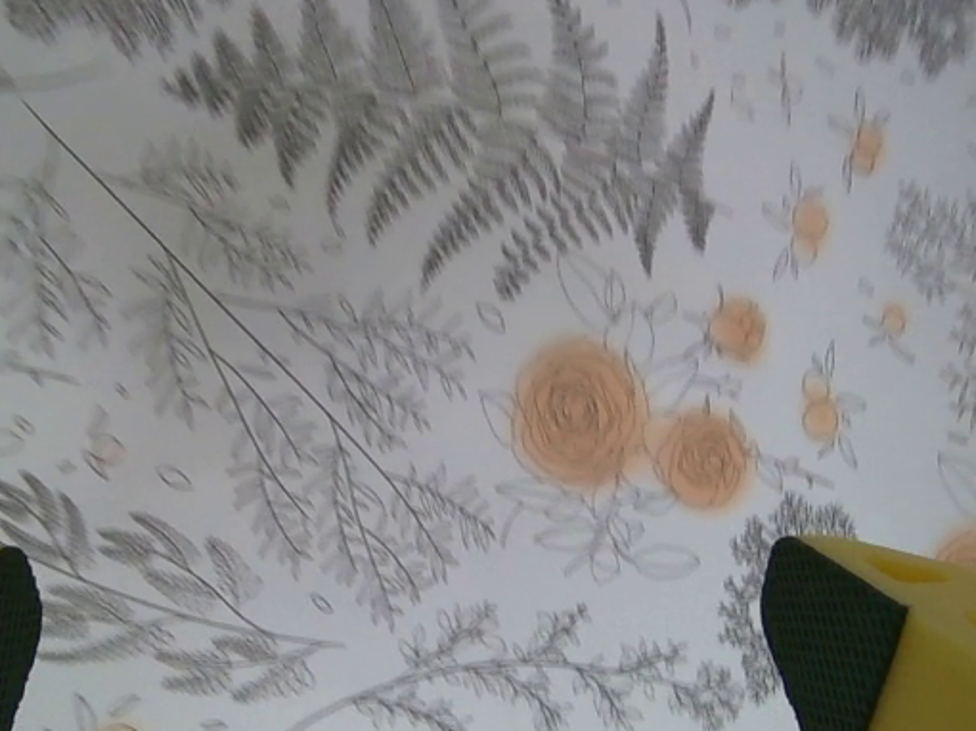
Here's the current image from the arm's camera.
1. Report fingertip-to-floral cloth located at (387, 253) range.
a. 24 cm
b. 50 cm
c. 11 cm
c
